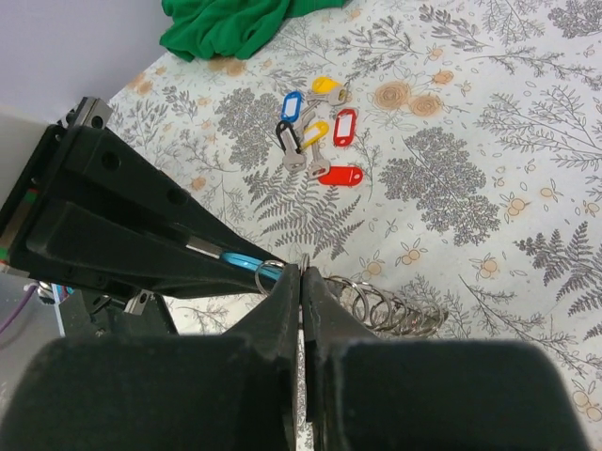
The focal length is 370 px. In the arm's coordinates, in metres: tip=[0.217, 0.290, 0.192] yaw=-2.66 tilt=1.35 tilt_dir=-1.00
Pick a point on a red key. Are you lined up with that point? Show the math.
Red key: pixel (348, 176)
Going straight down, the gripper lands at: (384, 344)
Gap right in the picture ≈ -0.020 m
Gap up in the picture ≈ 0.167 m
Picture right, in the arm's axes = (cos(yaw), sin(yaw)) = (cos(-2.66), sin(-2.66)) = (-0.886, -0.463)
Picture up, in the arm's axes = (-sin(yaw), cos(yaw)) = (0.463, -0.886)
Move = gap right × picture right + gap up × picture up = -0.020 × (-0.886, -0.463) + 0.167 × (0.463, -0.886) = (0.095, -0.139) m
Goal = tip + move = (0.217, 0.290) + (0.095, -0.139) = (0.312, 0.151) m
Length of the move = √(0.095² + (-0.139)²) = 0.168 m
Lined up (within 0.02 m)? 0.168 ≥ 0.02, so no
